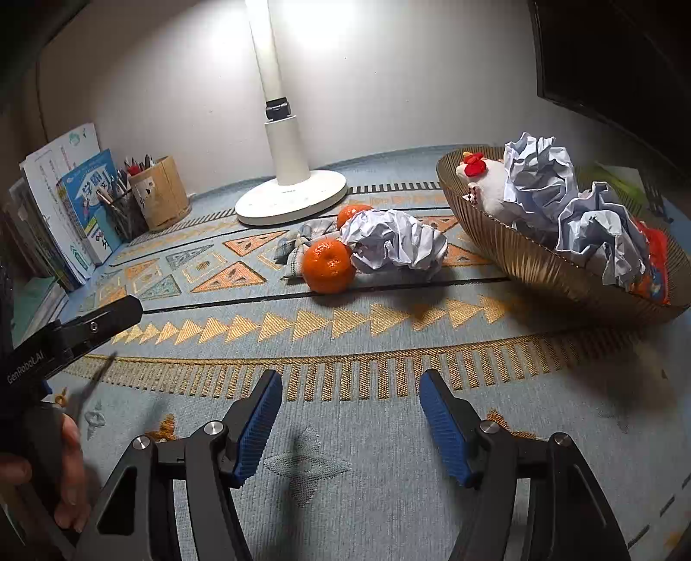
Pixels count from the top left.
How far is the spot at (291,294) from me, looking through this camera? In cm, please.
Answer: 20.9 centimetres
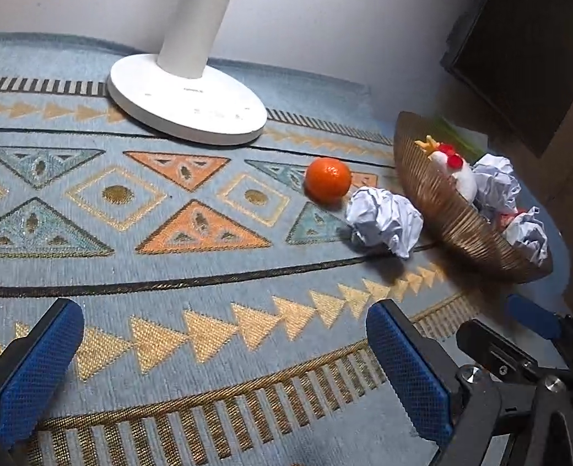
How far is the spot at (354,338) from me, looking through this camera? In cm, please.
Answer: 19.8 centimetres
